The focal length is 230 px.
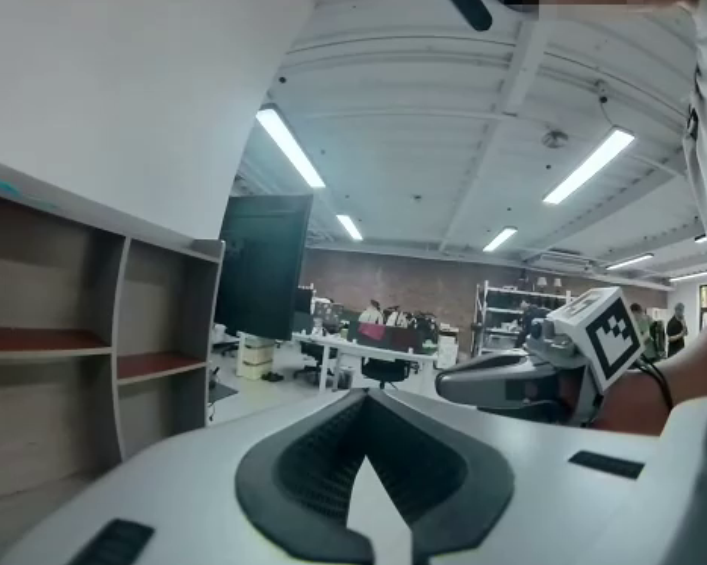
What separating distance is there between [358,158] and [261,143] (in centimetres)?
121.5

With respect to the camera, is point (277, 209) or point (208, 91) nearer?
point (208, 91)

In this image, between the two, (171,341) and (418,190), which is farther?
(418,190)

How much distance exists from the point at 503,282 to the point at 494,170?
2.856m

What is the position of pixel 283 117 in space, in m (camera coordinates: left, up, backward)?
(0.556, 1.296, -1.519)

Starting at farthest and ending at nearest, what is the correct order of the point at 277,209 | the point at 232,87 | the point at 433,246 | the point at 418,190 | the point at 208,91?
the point at 433,246 > the point at 418,190 > the point at 277,209 > the point at 232,87 > the point at 208,91

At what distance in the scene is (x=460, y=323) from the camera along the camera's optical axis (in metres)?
4.331

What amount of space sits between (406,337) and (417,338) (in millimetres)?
113

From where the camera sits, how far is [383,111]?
69.66 inches

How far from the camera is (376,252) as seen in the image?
4.664 metres

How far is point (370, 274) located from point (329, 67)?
3.649m

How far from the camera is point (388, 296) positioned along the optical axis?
455.4 centimetres

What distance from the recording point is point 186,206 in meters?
0.569

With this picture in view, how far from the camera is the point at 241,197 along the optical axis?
45.70 inches

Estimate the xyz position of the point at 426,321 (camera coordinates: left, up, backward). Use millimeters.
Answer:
(-778, -427, -2365)

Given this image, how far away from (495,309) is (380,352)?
3.103 metres

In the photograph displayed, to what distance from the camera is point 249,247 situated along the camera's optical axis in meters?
1.104

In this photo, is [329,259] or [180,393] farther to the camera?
[329,259]

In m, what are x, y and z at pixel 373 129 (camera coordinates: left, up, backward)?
(-0.196, 1.573, -2.067)

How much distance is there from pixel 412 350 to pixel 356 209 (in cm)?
268.1

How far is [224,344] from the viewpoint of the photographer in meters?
3.879

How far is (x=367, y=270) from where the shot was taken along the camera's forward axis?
183.89 inches

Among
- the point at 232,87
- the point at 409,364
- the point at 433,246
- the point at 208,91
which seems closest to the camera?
the point at 208,91
